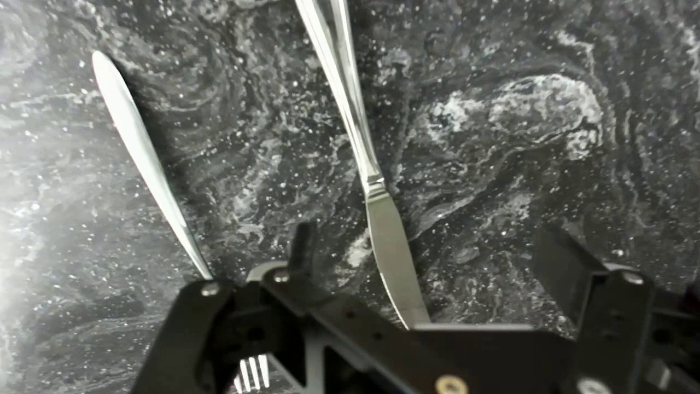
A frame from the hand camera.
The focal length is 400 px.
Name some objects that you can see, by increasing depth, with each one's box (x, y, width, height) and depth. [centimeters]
silver butter knife: [296, 0, 134, 328], 18.2 cm
silver fork: [92, 51, 177, 342], 18.6 cm

